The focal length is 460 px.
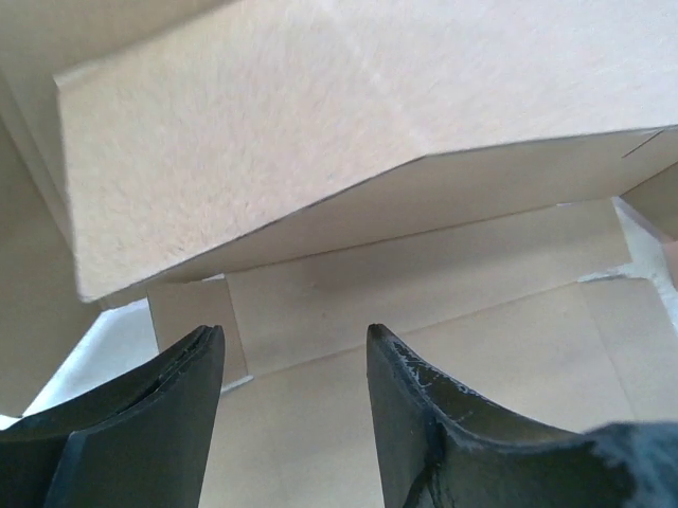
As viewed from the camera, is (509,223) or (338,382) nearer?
(338,382)

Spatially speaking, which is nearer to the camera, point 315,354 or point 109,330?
point 109,330

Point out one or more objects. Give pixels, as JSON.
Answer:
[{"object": "box", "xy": [285, 138]}]

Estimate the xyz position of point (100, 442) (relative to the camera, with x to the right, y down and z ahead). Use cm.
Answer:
(-3.3, 2.6, 6.1)

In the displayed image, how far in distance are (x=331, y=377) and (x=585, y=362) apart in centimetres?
18.9

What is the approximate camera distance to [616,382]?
33.0 cm

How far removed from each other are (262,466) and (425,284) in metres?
0.149

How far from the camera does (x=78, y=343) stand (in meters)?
0.224

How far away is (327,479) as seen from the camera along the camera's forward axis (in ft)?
0.802

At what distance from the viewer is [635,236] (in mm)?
383

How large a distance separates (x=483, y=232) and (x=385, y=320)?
10.5 centimetres

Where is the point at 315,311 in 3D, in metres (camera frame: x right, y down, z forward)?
(-0.015, 0.034, 0.272)

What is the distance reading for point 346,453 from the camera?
25.2cm

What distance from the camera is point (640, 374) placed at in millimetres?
339

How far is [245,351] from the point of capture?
25.1 cm

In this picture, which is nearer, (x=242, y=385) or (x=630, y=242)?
(x=242, y=385)

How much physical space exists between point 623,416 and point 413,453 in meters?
0.313

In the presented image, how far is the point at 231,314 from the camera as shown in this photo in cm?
25.5
